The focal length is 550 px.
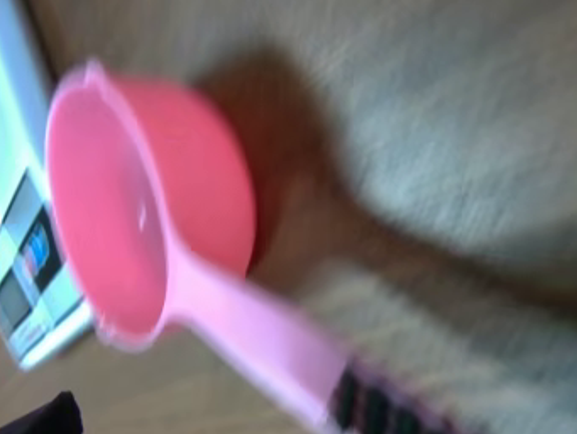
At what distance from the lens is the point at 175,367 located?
217mm

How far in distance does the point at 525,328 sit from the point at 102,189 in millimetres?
130

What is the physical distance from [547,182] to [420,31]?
0.126 ft

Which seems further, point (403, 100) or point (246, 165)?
point (246, 165)

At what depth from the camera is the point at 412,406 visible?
0.295 ft

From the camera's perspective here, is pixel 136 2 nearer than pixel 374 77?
No

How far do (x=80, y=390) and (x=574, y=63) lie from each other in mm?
303

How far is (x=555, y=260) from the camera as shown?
93 mm

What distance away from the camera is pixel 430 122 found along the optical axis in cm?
10.8

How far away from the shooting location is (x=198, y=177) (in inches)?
5.44

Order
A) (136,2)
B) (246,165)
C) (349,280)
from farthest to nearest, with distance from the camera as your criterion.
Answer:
(136,2) → (246,165) → (349,280)

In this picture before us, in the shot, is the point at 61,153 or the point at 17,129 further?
the point at 17,129

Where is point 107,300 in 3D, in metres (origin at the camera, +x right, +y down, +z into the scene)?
(-0.054, 0.025, 0.171)

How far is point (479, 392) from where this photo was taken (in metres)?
0.111

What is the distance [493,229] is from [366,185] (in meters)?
0.033

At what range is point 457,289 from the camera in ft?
0.364

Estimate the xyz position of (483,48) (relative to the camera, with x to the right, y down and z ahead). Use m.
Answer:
(0.035, -0.031, 0.097)

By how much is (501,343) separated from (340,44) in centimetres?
7.2

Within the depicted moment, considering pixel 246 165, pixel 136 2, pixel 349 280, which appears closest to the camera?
pixel 349 280

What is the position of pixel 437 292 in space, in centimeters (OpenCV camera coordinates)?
(3.2, 1.6, 11.5)

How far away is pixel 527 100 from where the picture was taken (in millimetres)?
92

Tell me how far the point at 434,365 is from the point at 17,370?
14.72 inches

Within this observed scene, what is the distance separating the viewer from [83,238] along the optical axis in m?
0.178
